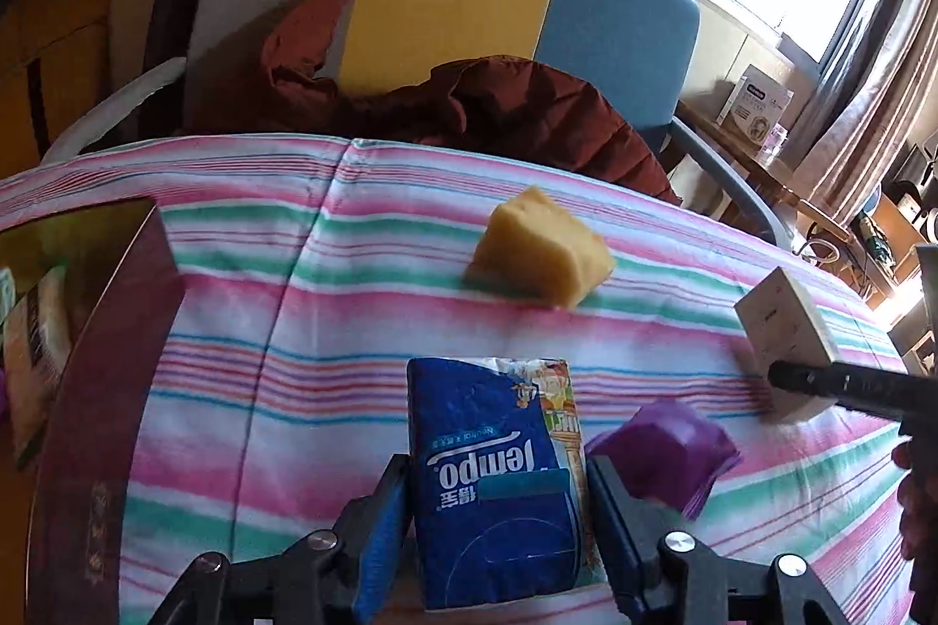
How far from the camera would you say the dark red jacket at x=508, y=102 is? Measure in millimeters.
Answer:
422 mm
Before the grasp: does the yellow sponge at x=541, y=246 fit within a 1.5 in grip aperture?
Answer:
no
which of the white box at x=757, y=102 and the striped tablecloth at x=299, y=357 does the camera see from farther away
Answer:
the white box
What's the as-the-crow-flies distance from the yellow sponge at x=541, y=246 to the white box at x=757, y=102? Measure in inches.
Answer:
44.6 in
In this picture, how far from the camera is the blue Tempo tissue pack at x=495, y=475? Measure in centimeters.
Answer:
9.8 cm
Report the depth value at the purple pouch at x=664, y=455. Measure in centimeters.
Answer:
14.4 cm
